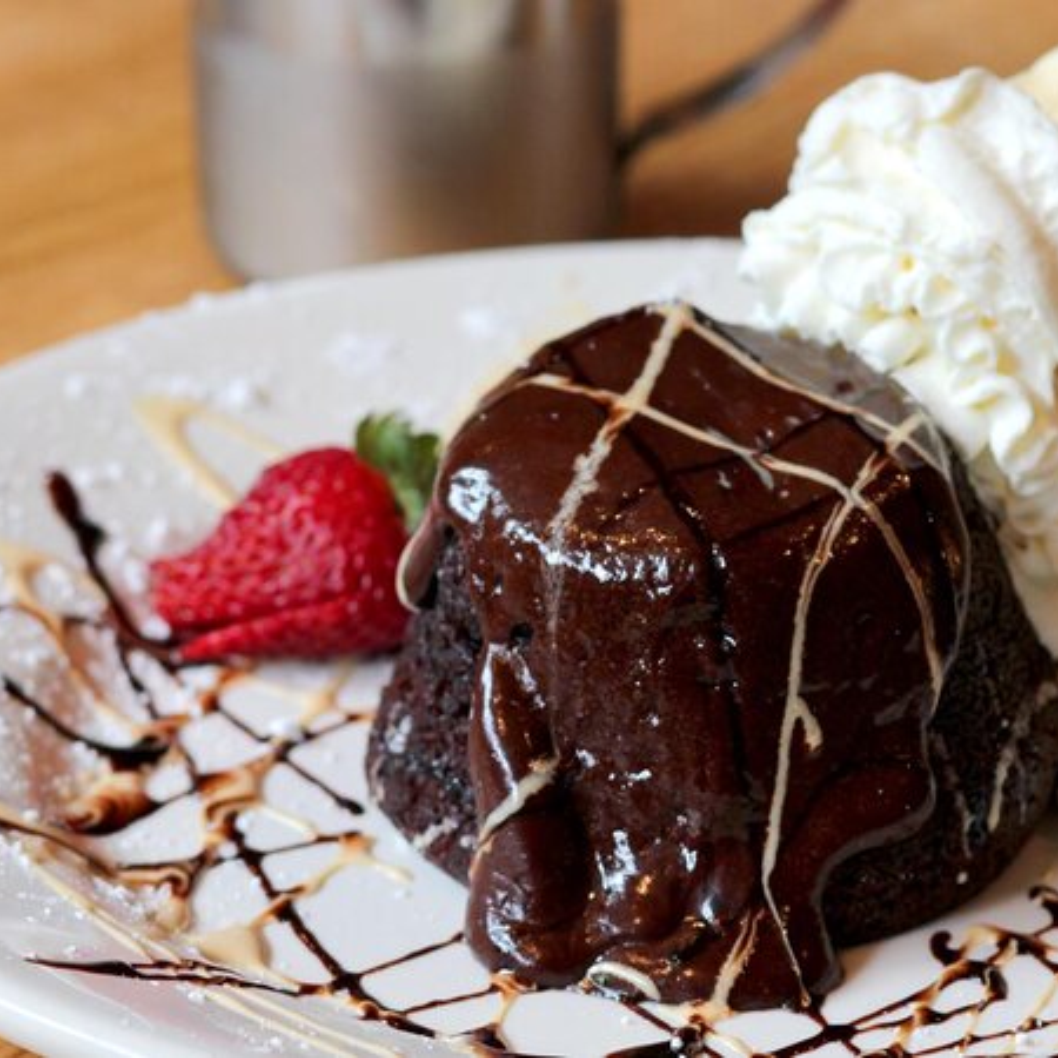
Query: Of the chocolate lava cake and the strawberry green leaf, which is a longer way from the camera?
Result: The strawberry green leaf is deeper.
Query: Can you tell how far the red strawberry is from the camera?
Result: It's 51.8 cm away.
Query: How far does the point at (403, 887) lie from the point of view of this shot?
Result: The camera is 47.5 cm from the point at (403, 887).
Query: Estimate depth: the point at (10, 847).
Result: I'd estimate 46.2 cm.
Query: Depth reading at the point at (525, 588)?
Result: 45.7 cm, roughly.
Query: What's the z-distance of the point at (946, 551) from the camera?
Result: Somewhere near 46.5 cm.
